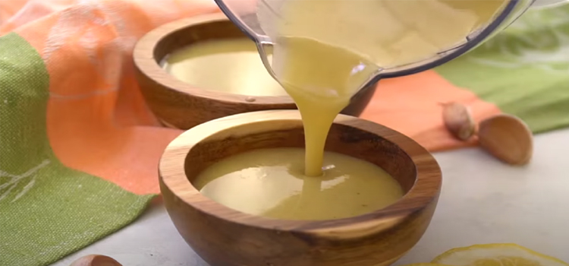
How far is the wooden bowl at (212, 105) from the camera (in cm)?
64.2
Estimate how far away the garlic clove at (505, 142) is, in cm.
65.9
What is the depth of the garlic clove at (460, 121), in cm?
68.4
